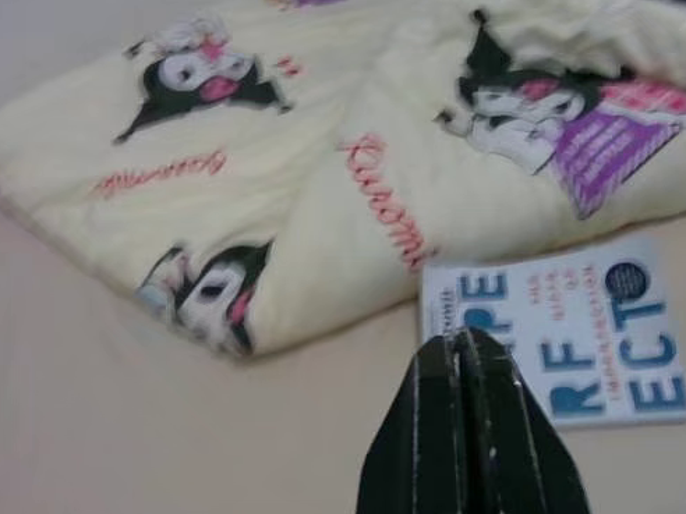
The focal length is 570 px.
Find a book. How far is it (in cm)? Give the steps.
Location: (579, 339)
Edges: (539, 258), (566, 426)
Size in pixels = √((566 − 539)² + (426 − 258)²) = 170 px
Actual size ≈ 14.5 cm
Depth = focal length × actual size ÷ size in pixels = 570 × 14.5 ÷ 170 = 48.6 cm
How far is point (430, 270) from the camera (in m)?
0.497
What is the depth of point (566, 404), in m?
0.438
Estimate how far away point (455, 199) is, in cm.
49.8
